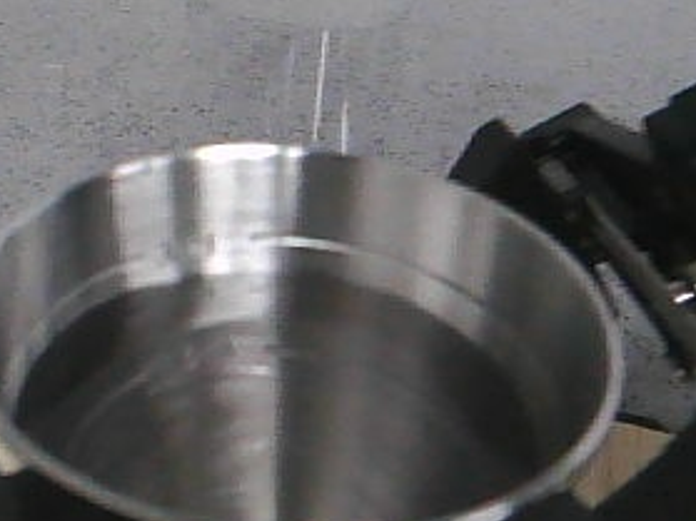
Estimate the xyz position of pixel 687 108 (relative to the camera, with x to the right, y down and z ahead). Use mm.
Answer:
(63, -28, 232)

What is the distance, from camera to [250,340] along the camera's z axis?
0.364 feet

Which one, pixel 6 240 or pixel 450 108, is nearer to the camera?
pixel 6 240

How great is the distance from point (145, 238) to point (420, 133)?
1.273ft

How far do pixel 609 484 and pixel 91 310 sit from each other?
0.721ft

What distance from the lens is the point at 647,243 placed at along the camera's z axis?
0.819ft

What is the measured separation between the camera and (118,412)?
109 millimetres

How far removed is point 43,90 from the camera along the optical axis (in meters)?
0.480

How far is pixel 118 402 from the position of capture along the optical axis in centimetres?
10.9

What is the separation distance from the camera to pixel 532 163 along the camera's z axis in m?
0.271

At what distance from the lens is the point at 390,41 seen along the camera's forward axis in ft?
1.866

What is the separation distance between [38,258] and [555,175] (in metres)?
0.182

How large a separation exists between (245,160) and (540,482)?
0.041 meters

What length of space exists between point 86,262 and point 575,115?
188mm

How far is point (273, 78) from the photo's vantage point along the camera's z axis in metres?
0.518

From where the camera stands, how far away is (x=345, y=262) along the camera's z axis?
110 millimetres

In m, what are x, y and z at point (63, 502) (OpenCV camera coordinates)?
(-0.018, 0.016, 0.081)

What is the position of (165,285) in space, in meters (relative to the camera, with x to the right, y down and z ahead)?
(-0.016, 0.002, 0.108)

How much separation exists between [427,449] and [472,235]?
0.019m

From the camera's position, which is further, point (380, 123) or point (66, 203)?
point (380, 123)

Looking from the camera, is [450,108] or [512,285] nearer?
[512,285]
